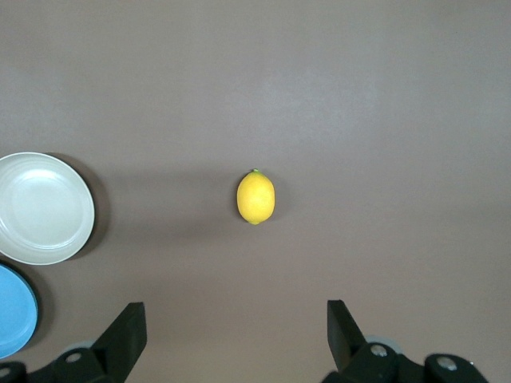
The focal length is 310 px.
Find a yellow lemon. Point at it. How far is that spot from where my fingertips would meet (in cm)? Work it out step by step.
Where the fingertips would meet: pixel (237, 305), depth: about 16.4 cm
Yellow lemon: pixel (255, 198), depth: about 49.5 cm
Forward = object depth - fingertip depth = 49.5 - 16.4 = 33.1 cm
Right of the fingertips: about 0.8 cm
Down from the fingertips: about -5.1 cm
Straight-line distance = sqrt(forward^2 + right^2 + down^2) = sqrt(33.1^2 + 0.8^2 + (-5.1)^2) = 33.5 cm
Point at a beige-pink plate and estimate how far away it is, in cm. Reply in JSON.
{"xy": [40, 207], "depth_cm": 53.6}
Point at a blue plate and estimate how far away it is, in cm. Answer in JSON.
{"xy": [12, 312], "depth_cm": 56.8}
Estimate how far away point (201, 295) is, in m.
0.587
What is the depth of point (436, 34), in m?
0.517
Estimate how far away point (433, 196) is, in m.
0.567
